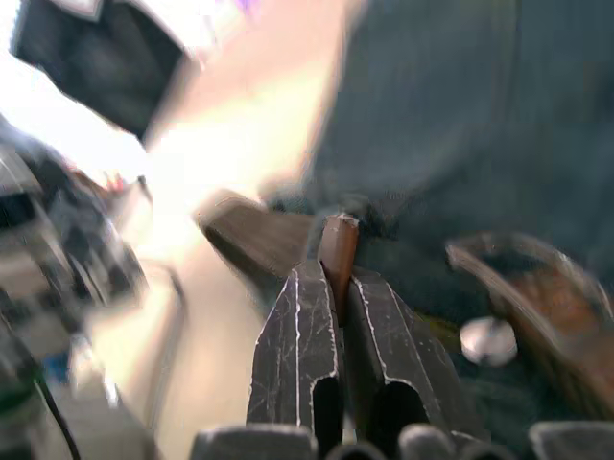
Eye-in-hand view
farther from camera: point x=359, y=34 than point x=430, y=85? Answer: yep
How far back from the lens is point x=519, y=102 in cm? Tell me briefly. Answer: 17.9 centimeters or so.
How far is point x=573, y=46 from where the picture was taken in cm? Tell me briefly. Answer: The camera is 17.0 centimeters from point x=573, y=46.
Is point x=587, y=163 nearer to the camera than point x=278, y=203, or the other way round? Tell me briefly. Answer: It's point x=587, y=163.
